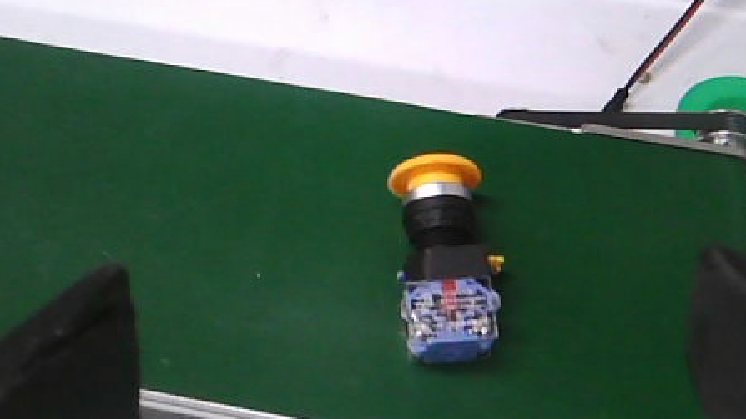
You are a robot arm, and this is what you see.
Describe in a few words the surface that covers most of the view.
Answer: A green conveyor belt
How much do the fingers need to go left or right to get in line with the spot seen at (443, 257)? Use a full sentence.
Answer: The side-to-side move that centers the gripper on the spot seen at (443, 257) is 1 centimeter to the right.
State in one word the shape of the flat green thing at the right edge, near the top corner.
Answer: Round
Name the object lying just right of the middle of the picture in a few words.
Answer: A yellow mushroom-head push button switch
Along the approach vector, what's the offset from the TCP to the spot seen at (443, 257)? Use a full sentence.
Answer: The fingertips would come level with the spot seen at (443, 257) after a forward move of 17 centimeters.
